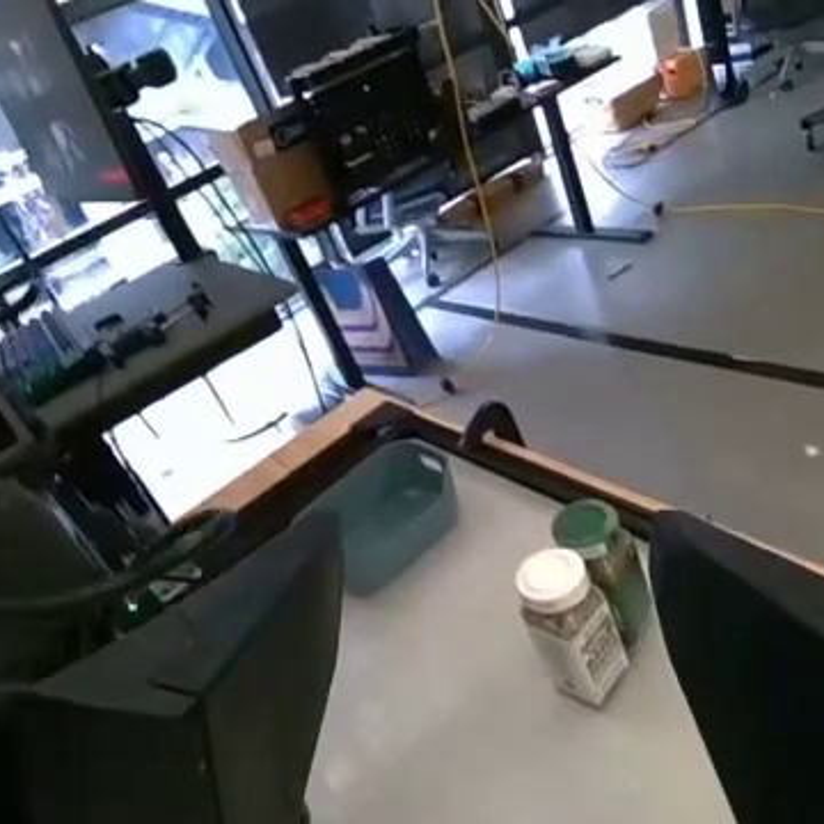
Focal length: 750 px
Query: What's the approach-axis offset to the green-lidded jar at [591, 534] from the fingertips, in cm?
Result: ~33.7 centimetres
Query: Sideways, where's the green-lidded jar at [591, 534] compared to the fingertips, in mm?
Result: 92 millimetres right
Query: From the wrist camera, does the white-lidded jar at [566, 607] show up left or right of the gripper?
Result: right
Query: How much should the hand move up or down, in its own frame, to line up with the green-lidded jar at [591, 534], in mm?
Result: 192 millimetres down
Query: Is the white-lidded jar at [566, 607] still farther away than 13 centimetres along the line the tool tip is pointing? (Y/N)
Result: Y
